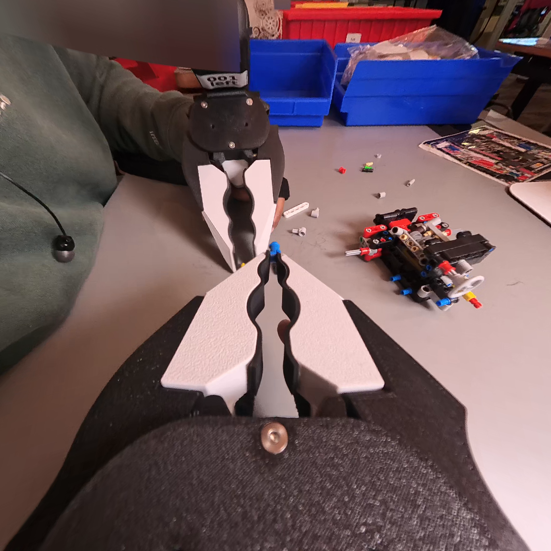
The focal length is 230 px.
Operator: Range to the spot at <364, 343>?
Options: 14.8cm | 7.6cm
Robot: 7.6cm
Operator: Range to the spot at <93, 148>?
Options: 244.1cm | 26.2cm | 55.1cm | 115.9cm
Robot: 26.2cm
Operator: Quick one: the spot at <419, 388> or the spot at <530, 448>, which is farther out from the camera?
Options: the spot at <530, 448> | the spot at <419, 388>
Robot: the spot at <530, 448>
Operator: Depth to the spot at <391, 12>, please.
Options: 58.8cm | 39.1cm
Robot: 58.8cm
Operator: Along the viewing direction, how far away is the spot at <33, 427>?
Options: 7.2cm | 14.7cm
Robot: 14.7cm
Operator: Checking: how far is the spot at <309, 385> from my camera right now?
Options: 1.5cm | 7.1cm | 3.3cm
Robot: 7.1cm
